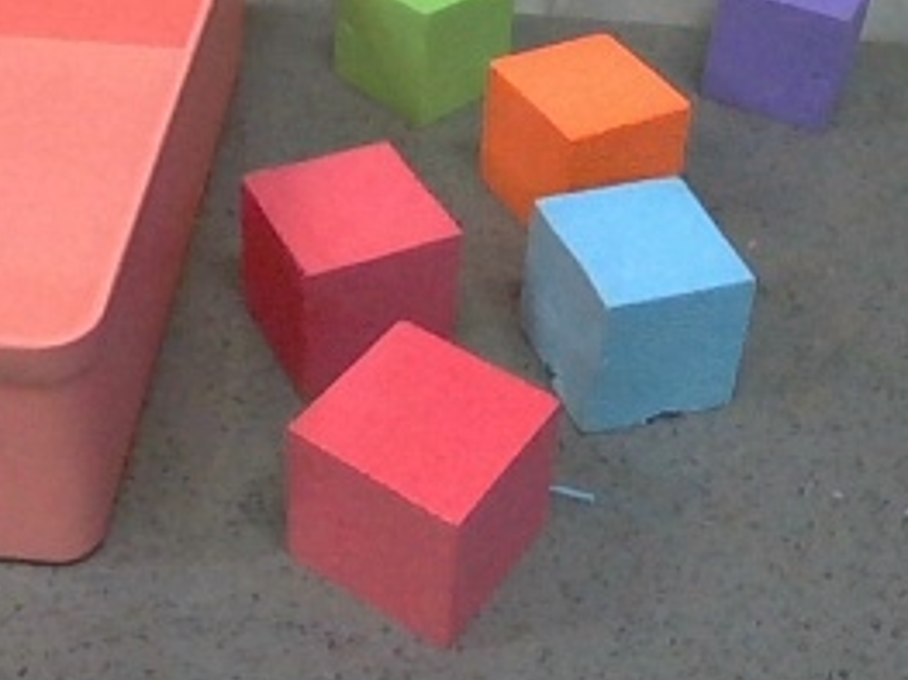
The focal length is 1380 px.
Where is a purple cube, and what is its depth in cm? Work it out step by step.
Location: (792, 5)
Opposite edges: (717, 14), (854, 52)
Size in pixels = sqrt((854 - 717)^2 + (52 - 14)^2) = 142 px
Physical size: about 6.4 cm
Depth = focal length * physical size / size in pixels = 1380 * 6.4 / 142 = 62.2 cm
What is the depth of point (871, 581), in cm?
43.3
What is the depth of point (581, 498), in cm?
45.5
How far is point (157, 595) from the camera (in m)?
0.414
